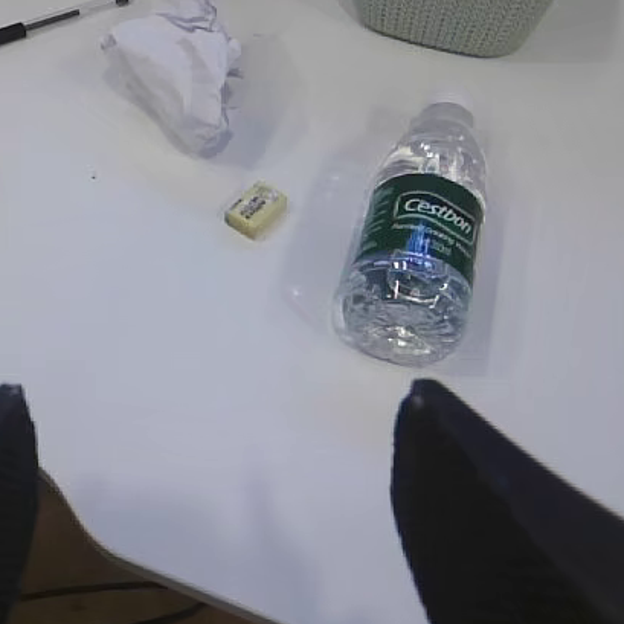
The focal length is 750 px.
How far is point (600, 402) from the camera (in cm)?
37.1
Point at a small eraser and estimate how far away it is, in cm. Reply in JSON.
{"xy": [263, 205], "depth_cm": 43.1}
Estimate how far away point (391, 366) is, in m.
0.381
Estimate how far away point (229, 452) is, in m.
0.352
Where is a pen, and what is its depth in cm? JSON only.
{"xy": [19, 31], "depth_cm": 53.7}
